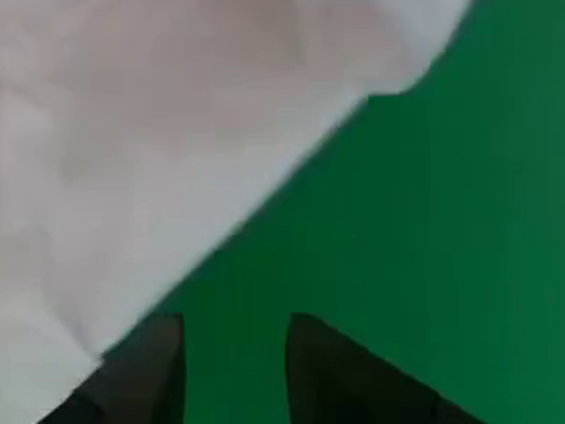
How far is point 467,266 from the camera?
196 mm

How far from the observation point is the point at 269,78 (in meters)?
0.178

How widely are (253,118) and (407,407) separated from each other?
11.7cm

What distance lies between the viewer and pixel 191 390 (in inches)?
6.84

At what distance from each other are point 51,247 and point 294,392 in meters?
0.092

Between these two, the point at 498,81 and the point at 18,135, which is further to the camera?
the point at 498,81

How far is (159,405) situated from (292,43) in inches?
5.07

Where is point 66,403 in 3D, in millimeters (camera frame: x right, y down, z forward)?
(-24, 22, 67)

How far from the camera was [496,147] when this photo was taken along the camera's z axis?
0.201 meters

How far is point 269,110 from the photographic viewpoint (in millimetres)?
179

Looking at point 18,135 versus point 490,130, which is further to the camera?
point 490,130

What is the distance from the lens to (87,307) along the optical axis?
0.534 ft

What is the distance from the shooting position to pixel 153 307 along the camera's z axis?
0.558 ft

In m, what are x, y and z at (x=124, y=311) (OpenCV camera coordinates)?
(-0.043, 0.027, 0.166)

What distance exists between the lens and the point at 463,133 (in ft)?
0.651

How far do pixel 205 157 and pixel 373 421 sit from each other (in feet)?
0.382

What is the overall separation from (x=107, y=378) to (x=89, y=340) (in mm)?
93

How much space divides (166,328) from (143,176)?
0.084 m

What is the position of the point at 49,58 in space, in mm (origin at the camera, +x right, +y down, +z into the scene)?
(-64, -42, 163)

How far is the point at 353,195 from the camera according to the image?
7.45 inches

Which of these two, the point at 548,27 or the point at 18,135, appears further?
the point at 548,27
